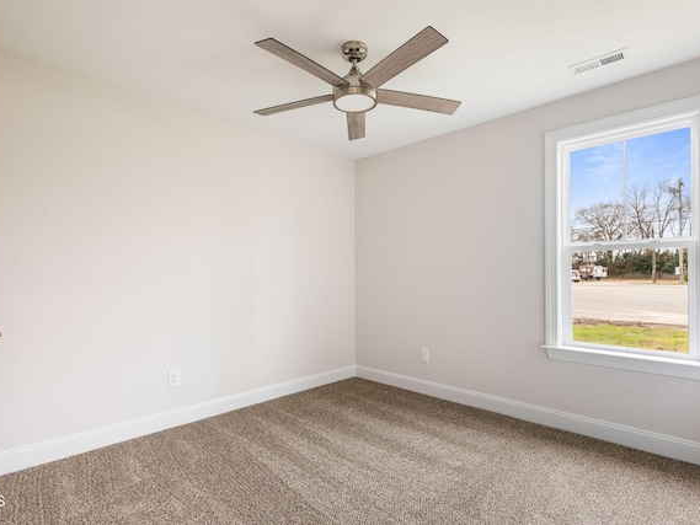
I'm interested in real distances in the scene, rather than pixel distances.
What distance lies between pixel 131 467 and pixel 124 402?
540mm

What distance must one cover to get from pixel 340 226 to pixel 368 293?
2.62 ft

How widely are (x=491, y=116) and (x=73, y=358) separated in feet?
11.6

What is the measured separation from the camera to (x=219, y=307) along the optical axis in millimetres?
3311

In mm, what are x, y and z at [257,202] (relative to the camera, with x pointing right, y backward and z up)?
(-838, -3589, 550)

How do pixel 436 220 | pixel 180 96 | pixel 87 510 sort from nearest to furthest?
pixel 87 510 → pixel 180 96 → pixel 436 220

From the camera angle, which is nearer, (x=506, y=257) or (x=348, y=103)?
(x=348, y=103)

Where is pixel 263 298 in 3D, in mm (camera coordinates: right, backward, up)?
(-791, -3629, -329)

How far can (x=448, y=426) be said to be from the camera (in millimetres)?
2975

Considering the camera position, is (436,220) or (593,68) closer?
(593,68)

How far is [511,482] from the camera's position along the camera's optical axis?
219 cm

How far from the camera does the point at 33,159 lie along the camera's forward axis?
2.45 m

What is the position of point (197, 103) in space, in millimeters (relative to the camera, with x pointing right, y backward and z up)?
(-1172, -3041, 1222)

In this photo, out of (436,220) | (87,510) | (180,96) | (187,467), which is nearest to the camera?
(87,510)

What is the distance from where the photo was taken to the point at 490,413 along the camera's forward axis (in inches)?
126

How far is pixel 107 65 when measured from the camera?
2498 millimetres

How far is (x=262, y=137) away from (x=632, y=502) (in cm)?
366

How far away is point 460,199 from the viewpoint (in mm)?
3517

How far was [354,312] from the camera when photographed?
176 inches

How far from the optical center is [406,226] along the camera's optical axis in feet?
13.0

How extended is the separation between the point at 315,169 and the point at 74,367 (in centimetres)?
265

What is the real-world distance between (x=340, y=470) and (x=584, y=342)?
200cm

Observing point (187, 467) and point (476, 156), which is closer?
point (187, 467)
